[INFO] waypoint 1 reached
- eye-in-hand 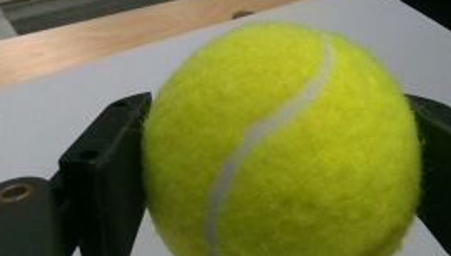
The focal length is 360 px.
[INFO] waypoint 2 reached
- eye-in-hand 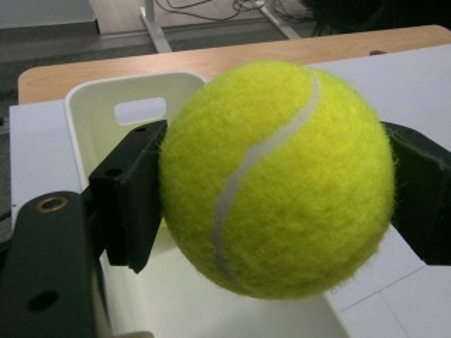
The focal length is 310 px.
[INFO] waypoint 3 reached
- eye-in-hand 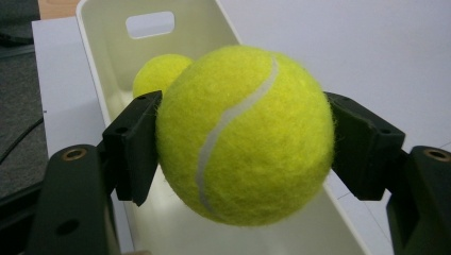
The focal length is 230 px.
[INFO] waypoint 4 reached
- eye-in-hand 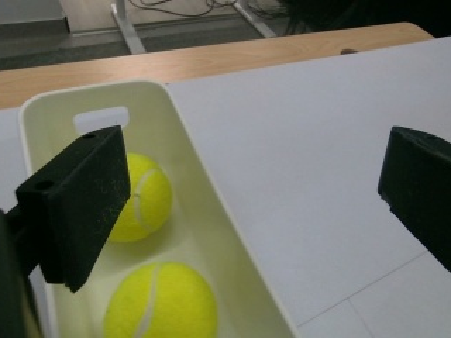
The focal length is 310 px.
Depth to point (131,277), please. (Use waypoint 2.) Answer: The picture puts point (131,277) at a depth of 9.1 inches.
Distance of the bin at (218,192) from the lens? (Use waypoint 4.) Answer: The bin at (218,192) is at a depth of 7.0 inches.
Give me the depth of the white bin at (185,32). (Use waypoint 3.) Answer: The white bin at (185,32) sits 8.3 inches from the camera.
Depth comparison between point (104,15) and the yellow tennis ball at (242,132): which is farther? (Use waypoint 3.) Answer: Comparing how far point (104,15) and the yellow tennis ball at (242,132) are from the camera, the farther is point (104,15).
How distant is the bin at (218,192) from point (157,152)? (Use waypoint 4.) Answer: distance from point (157,152) to the bin at (218,192) is roughly 4.4 inches
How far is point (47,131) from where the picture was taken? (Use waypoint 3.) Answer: Measured from the camera, point (47,131) is 8.3 inches away.
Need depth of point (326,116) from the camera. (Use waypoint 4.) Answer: The z-distance from the camera to point (326,116) is 15.2 inches.
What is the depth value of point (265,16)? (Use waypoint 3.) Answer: Measured from the camera, point (265,16) is 12.8 inches away.
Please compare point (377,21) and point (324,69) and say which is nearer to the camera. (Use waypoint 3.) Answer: The nearer to the camera, of point (377,21) and point (324,69), is point (324,69).
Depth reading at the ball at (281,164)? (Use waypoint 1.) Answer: Seen from the camera, the ball at (281,164) lies at a depth of 2.8 inches.
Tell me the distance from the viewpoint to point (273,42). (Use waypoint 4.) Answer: The distance from the camera to point (273,42) is 20.8 inches.
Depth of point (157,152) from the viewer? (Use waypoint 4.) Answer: The z-distance from the camera to point (157,152) is 10.6 inches.
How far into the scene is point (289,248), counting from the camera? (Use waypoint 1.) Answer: The z-distance from the camera to point (289,248) is 2.9 inches.
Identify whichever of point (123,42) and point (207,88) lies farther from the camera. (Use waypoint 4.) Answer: Of point (123,42) and point (207,88), the camera is farther from point (123,42).
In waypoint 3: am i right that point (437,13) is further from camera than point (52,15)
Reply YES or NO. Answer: YES
